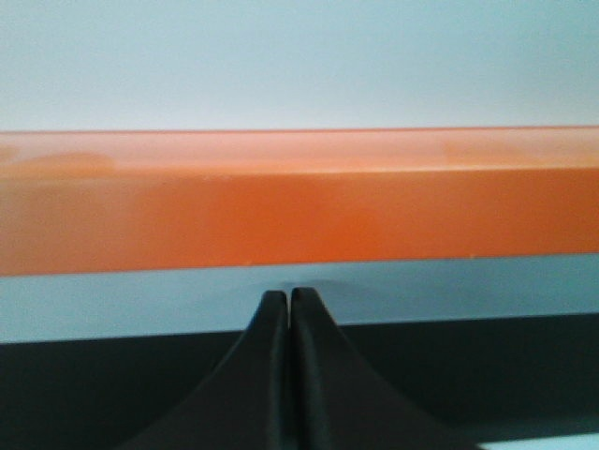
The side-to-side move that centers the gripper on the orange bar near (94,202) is 4cm to the left.
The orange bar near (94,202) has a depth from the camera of 10cm.
